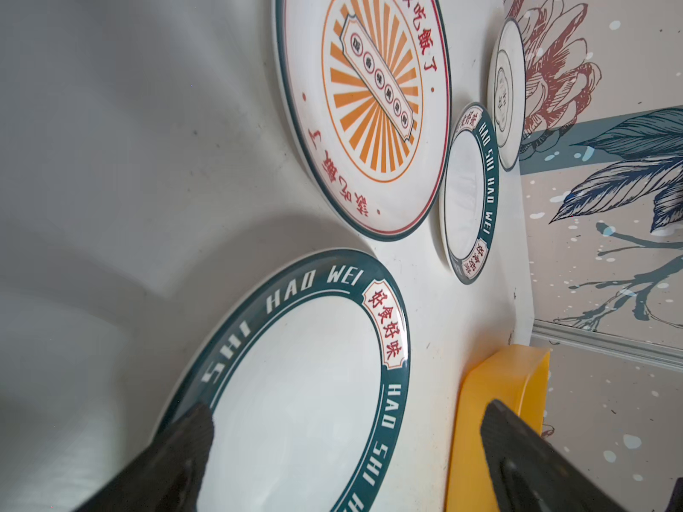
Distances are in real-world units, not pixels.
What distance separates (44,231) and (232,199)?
0.058 metres

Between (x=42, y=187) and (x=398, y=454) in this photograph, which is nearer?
(x=42, y=187)

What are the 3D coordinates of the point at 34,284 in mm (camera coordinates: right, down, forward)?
(-84, 7, 81)

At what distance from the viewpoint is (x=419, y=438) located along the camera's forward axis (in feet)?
0.978

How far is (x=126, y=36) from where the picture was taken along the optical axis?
3.55 inches

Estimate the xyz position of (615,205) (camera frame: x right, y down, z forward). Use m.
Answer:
(0.527, -0.092, 0.542)

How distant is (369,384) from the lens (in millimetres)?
209

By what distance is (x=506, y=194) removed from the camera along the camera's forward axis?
490 millimetres

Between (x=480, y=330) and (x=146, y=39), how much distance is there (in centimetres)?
47.7

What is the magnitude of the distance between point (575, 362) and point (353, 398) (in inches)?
37.18

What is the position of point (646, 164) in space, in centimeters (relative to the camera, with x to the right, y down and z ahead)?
(50.9, -14.3, 46.8)

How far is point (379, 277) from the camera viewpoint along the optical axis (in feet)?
0.617

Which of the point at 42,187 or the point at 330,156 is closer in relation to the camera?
the point at 42,187

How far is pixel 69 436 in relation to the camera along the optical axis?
0.294ft

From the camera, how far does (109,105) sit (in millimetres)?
88

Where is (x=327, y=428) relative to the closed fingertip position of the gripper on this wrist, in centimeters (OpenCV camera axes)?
(-1.1, 5.3, 8.8)

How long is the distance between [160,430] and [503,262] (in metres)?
0.553

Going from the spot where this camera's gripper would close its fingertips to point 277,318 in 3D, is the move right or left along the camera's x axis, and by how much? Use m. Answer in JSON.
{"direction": "left", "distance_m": 0.033}

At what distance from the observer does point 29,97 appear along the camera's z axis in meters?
0.076

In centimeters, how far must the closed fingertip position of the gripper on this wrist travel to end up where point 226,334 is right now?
5.4

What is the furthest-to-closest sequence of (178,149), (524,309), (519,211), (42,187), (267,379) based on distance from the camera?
(524,309)
(519,211)
(267,379)
(178,149)
(42,187)

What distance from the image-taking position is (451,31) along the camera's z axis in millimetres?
270

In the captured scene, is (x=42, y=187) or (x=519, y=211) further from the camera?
(x=519, y=211)

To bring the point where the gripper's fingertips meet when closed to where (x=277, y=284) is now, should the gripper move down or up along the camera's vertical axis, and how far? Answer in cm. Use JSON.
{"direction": "up", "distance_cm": 3.7}

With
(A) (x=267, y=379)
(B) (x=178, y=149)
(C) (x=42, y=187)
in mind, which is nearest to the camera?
(C) (x=42, y=187)

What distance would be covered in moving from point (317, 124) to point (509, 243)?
51.1cm

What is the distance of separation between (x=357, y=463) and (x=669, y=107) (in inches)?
23.74
